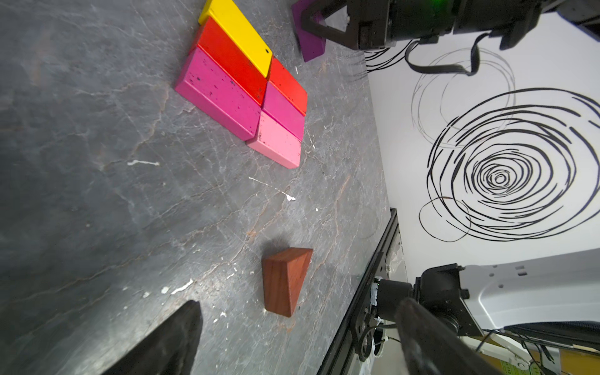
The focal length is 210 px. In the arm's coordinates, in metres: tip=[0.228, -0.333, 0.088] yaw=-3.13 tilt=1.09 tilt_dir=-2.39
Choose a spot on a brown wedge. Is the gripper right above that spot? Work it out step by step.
Brown wedge: at (285, 280)
Going straight down, the gripper lands at: (200, 283)
Error right in the image ≈ 0.058 m
Error up in the image ≈ -0.006 m
Image right, in the arm's axes = (cos(yaw), sin(yaw)) = (cos(-3.13), sin(-3.13)) = (-1.000, -0.012)
Image up, in the arm's axes = (-sin(yaw), cos(yaw)) = (0.012, -1.000)
Move = error right · image right + error up · image up = 0.058 · (-1.000, -0.012) + (-0.006) · (0.012, -1.000) = (-0.058, 0.005) m
Goal = tip + move = (0.228, -0.333) + (-0.058, 0.005) = (0.170, -0.328) m
Length of the move = √((-0.058)² + 0.005²) = 0.058 m
Lined up (within 0.02 m)? 0.058 ≥ 0.02, so no
